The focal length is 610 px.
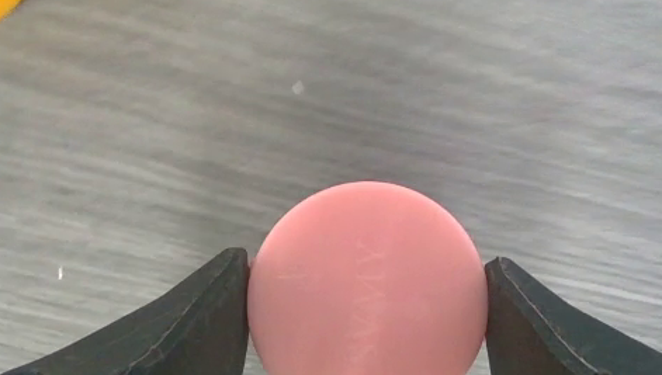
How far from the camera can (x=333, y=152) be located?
0.605ft

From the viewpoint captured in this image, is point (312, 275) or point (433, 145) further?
point (433, 145)

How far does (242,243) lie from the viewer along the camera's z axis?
18.4cm

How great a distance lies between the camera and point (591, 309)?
0.602 feet

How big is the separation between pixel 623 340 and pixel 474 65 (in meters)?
0.115

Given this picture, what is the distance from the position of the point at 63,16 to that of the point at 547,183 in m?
0.153

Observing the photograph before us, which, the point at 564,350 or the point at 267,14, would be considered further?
the point at 267,14

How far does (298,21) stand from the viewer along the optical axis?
185 mm

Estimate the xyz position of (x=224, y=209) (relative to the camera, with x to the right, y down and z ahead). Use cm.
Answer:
(-3.1, 0.7, 18.4)

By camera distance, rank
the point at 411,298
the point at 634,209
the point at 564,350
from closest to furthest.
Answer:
1. the point at 564,350
2. the point at 411,298
3. the point at 634,209

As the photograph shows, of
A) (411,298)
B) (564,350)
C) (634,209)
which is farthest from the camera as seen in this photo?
(634,209)

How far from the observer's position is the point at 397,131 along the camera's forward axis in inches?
7.26

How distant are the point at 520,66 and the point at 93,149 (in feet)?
0.430

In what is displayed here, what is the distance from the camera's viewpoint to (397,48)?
185mm

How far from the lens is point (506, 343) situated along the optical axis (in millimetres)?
116

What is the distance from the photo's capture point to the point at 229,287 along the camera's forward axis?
0.404 ft

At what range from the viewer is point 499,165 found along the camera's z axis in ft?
0.604

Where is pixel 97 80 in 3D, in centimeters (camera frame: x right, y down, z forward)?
(-6.8, -3.1, 18.5)

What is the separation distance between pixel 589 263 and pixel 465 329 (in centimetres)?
7.3

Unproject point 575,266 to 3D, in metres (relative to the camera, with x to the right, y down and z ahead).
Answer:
(0.076, 0.025, 0.183)

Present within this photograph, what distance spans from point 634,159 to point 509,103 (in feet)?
0.144

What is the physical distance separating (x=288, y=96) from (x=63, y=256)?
81 millimetres

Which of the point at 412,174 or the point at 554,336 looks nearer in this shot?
the point at 554,336
